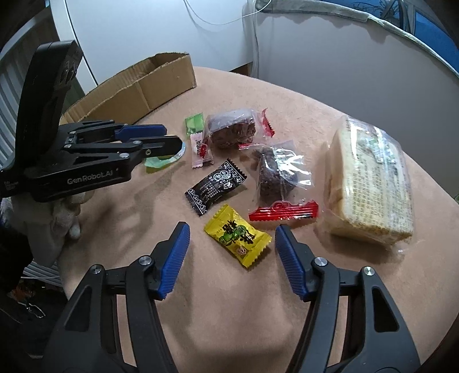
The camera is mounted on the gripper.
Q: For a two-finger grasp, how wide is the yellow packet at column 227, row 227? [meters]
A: 0.024
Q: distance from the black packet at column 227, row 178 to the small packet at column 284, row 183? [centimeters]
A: 5.0
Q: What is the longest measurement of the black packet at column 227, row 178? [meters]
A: 0.052
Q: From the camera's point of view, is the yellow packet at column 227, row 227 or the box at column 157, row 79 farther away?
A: box
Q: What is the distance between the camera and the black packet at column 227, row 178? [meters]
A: 0.152
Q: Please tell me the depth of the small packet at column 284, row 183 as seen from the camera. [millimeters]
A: 125
